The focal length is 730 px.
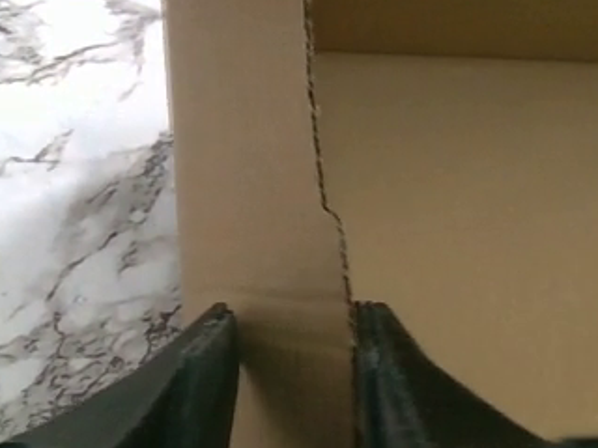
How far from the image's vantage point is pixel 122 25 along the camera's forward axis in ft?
1.044

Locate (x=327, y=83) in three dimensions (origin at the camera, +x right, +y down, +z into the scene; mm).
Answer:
(10, -45, 237)

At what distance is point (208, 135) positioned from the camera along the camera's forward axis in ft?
0.533

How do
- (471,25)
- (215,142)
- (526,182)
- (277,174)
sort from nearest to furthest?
(277,174) → (215,142) → (471,25) → (526,182)

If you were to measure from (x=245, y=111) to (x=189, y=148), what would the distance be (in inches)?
1.11

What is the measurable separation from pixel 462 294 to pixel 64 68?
18.1 cm

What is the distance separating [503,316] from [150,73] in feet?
0.573

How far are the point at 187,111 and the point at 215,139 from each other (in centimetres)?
1.6

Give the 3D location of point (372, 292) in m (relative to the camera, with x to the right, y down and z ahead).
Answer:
(0.024, 0.022, 0.238)

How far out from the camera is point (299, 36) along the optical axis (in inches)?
5.17

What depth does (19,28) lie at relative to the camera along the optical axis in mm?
300

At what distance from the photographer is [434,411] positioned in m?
0.087

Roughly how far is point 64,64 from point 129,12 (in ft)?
0.137

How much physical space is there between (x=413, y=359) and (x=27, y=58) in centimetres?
24.1

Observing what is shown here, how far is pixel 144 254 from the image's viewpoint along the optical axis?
10.86 inches

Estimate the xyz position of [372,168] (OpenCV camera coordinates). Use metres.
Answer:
(0.025, -0.018, 0.241)

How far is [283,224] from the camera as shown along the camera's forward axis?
13.8cm

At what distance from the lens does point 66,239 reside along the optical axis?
0.879ft

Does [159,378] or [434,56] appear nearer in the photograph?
[159,378]

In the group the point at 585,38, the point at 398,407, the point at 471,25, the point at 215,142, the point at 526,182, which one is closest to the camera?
the point at 398,407

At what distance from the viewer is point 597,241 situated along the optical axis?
27.2 centimetres

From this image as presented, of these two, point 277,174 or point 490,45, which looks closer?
point 277,174

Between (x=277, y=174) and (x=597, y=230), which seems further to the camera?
(x=597, y=230)
